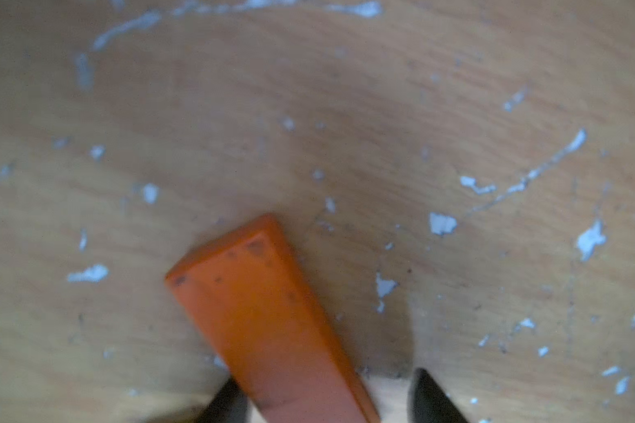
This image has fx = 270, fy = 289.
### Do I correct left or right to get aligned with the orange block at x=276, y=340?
Left

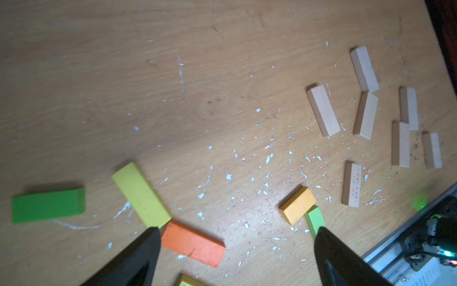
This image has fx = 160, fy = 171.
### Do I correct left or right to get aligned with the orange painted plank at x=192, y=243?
Left

